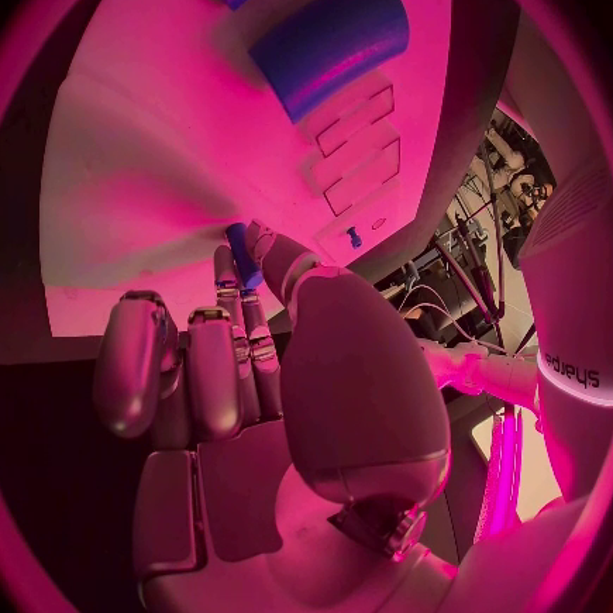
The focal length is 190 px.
- Tell me the distance from the viewpoint to the point at [171, 221].
A: 9.8 cm
B: 6.3 cm
- A
- In three-dimensional space, how far apart are the point at [422, 144] and the point at [348, 252]?
A: 6.2 cm
B: 10.2 cm
C: 3.7 cm
D: 16.9 cm
- D
- How much further from the lens than the point at [166, 186] is the point at [203, 289]?
A: 10.2 cm
B: 16.9 cm
- A
